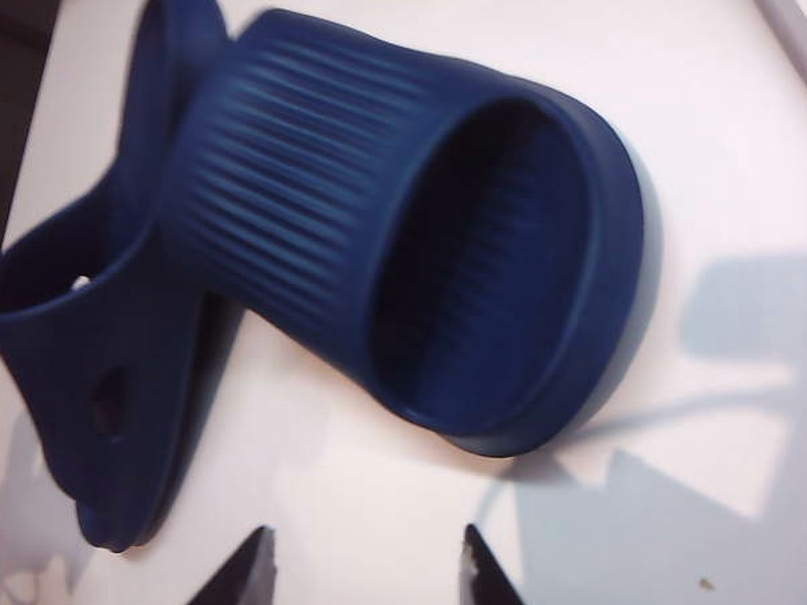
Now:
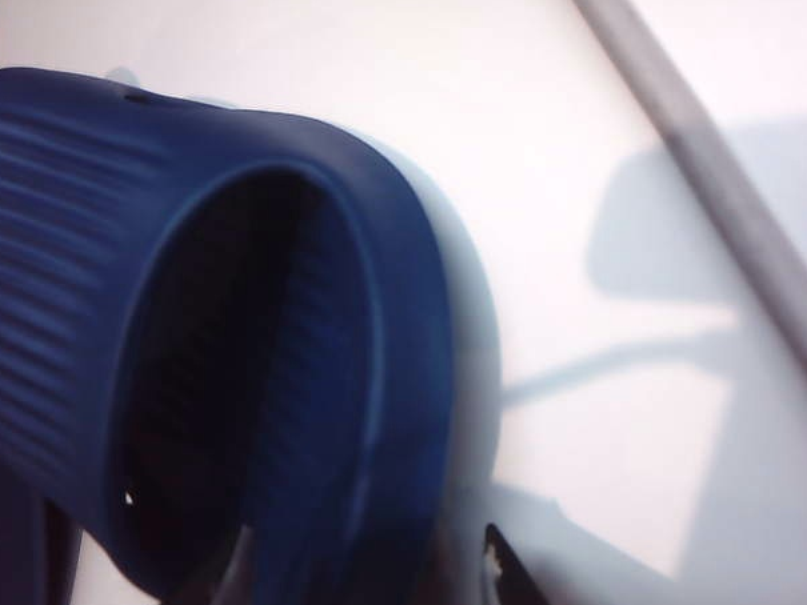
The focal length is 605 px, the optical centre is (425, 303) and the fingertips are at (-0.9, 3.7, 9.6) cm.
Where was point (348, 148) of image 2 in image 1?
[568, 100]
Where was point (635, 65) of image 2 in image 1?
out of view
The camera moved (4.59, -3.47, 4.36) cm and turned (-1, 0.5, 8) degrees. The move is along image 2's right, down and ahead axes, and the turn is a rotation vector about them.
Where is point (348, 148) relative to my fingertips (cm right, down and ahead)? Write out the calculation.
Match in image 1: (568, 100)
Lens distortion: small
Without the rotation = (568, 100) rotated by (1, -0.5, -8) degrees = (533, 71)
Parallax in x = 533 - 348 = 185 px
Pixels from centre = 533 - 425 = 108 px
Depth = (focal length * move right - pixels from centre * move ahead) / parallax = (605 * 4.59 - 108 * 4.36) / 185 = (2776.95 - 470.88) / 185 = 2306.07 / 185 = 12.5 cm
Right of the camera = (x - centre x) * depth / focal length = (348 - 425) * 12.5 / 605 = -1.6 cm
Down from the camera = (y - centre y) * depth / focal length = (148 - 303) * 12.5 / 605 = -3.2 cm
From the fingertips = (right, down, depth) - fingertips = (-1.6, -3.2, 12.5) - (-0.9, 3.7, 9.6) = (-0.7, -6.9, 2.9) cm
Between the fingers? no
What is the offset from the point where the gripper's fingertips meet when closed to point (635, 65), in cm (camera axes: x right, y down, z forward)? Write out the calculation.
Match in image 1: out of view, so can't triangulate
Depth ≈ 10.4 cm
Right of the camera = (x - centre x) * depth / focal length = (635 - 425) * 10.4 / 605 = 3.6 cm
Down from the camera = (y - centre y) * depth / focal length = (65 - 303) * 10.4 / 605 = -4.1 cm
From the fingertips = (right, down, depth) - fingertips = (3.6, -4.1, 10.4) - (-0.9, 3.7, 9.6) = (4.5, -7.8, 0.8) cm
Between the fingers? no
